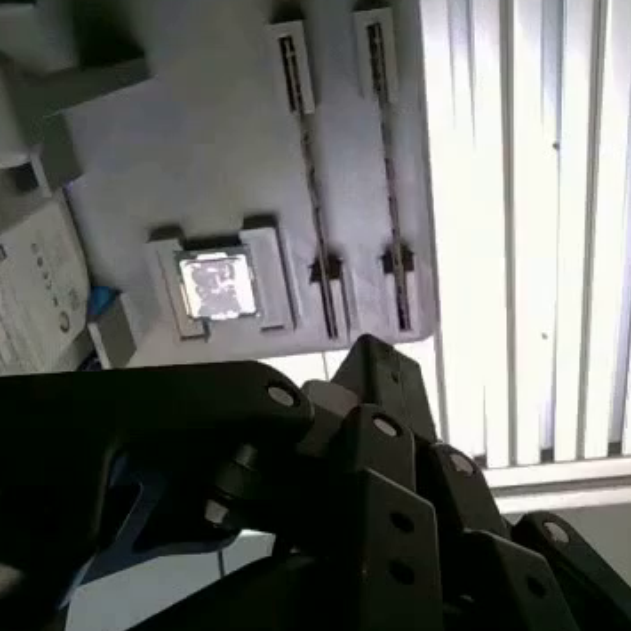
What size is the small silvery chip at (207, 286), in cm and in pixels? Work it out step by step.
Physical size ≈ 3.5 cm
Edges: (183, 290), (251, 279)
Apparent size = √((251 − 183)² + (290 − 279)²) = 69 px
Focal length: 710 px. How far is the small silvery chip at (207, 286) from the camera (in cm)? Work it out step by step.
Distance from the camera = focal length × physical size / apparent size = 710 × 3.5 / 69 = 36.0 cm
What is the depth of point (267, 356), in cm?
37.7
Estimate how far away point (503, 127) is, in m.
0.323
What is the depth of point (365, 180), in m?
0.329
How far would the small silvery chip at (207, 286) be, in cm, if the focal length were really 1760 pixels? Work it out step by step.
Distance from the camera = focal length × physical size / apparent size = 1760 × 3.5 / 69 = 89.3 cm
